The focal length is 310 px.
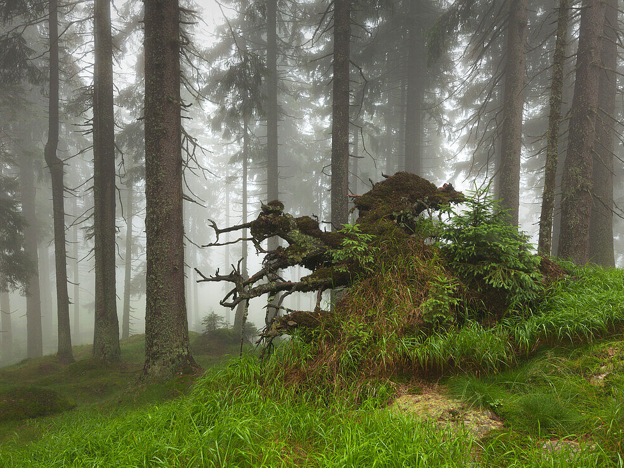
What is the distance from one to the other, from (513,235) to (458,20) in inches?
347

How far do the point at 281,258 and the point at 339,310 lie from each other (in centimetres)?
118

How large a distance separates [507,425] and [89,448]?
3947mm

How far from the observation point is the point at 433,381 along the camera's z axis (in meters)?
3.36

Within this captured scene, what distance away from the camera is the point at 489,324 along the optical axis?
12.5 ft

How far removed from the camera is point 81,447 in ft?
10.8

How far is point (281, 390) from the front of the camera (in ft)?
11.2

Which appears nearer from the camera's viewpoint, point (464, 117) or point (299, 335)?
point (299, 335)

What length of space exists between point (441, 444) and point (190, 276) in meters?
32.8

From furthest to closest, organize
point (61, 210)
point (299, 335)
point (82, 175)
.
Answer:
point (82, 175) → point (61, 210) → point (299, 335)

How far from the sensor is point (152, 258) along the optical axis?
18.9 feet

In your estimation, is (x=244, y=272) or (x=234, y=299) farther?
(x=244, y=272)

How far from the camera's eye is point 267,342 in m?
3.99

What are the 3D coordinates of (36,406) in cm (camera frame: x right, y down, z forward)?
(-456, 286, 537)

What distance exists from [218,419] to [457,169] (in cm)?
2050

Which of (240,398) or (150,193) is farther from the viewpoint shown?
(150,193)

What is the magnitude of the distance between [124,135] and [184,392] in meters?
12.6

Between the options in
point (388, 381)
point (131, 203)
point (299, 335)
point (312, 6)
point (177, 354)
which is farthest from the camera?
point (131, 203)

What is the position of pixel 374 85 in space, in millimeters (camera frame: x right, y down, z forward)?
(2917, -6842, 14344)

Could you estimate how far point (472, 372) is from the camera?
10.7 feet

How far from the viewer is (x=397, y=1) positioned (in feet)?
44.7

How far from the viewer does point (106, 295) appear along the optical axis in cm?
845

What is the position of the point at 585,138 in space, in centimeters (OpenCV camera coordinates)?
(586, -203, 645)
